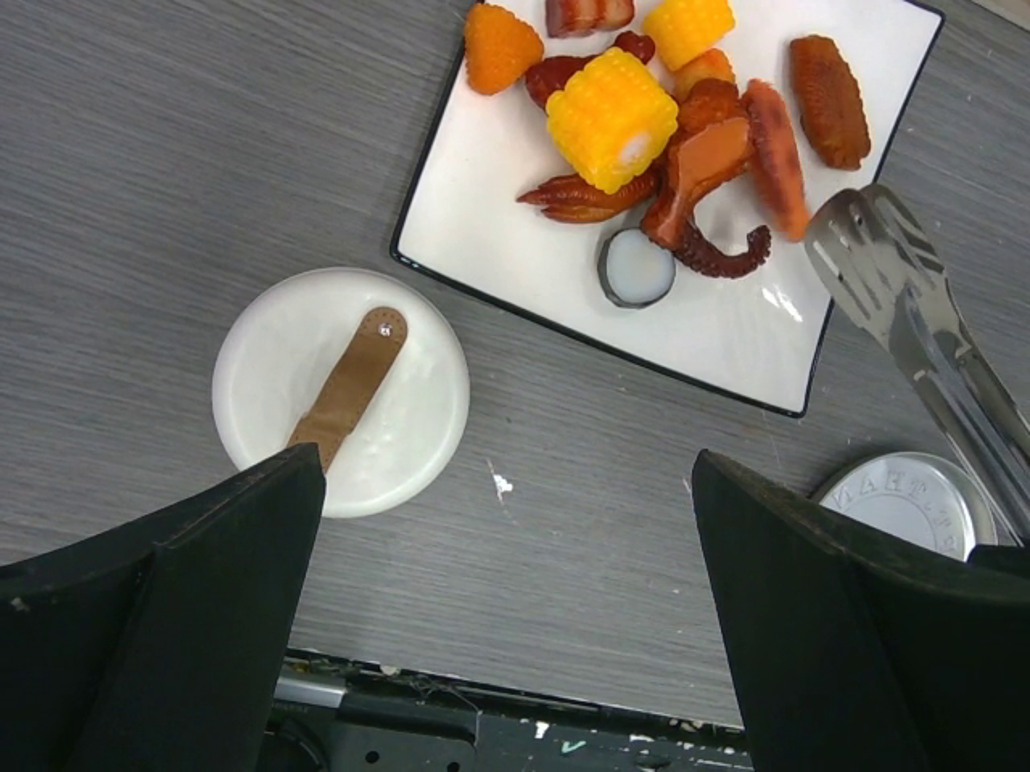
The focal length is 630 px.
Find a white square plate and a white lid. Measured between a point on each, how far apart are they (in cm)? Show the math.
White square plate: pixel (742, 338), depth ≈ 30.8 cm
White lid: pixel (284, 344), depth ≈ 25.3 cm
Gap in the image plane ≈ 20.4 cm
Depth gap = 30.8 - 25.3 = 5.5 cm
Straight-line distance = √(gap in the image plane² + depth gap²) = √(20.4² + 5.5²) = 21.1 cm
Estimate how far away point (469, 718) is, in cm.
31.3
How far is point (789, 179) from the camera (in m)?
0.293
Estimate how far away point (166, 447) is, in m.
0.270
